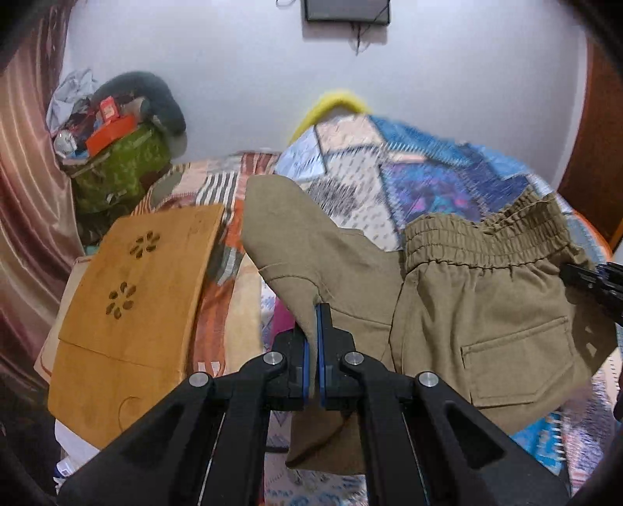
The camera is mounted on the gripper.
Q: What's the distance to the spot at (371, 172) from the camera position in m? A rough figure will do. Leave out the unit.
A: 0.41
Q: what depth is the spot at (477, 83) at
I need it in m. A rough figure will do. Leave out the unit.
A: 0.88
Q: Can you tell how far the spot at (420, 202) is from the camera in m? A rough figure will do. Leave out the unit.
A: 0.39
